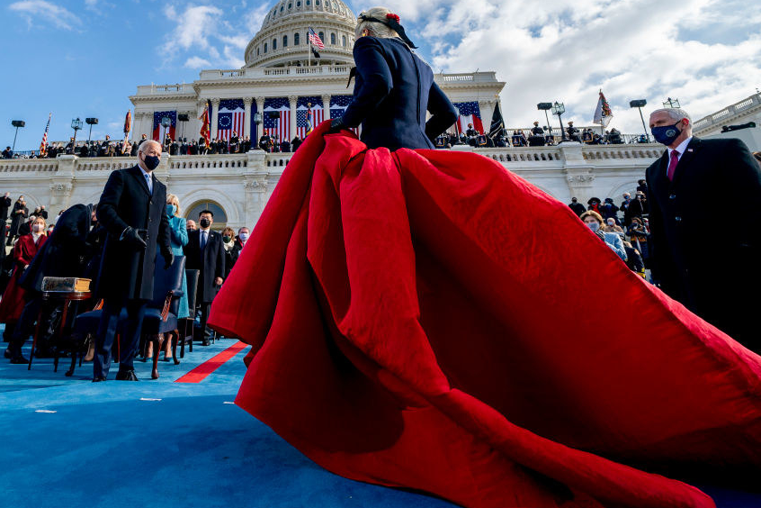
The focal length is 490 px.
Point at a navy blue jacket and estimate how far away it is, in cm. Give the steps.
Pixel: (396, 97)
Opposite edges: (361, 38), (425, 147)
Apparent size = sqrt((425 - 361)^2 + (147 - 38)^2) = 126 px
Actual size ≈ 62.4 cm
Depth = focal length * actual size / apparent size = 490 * 62.4 / 126 = 242.7 cm
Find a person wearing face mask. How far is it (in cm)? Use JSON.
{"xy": [727, 242], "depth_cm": 258.3}
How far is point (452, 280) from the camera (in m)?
2.034
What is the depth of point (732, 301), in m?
2.543
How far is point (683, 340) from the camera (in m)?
1.674
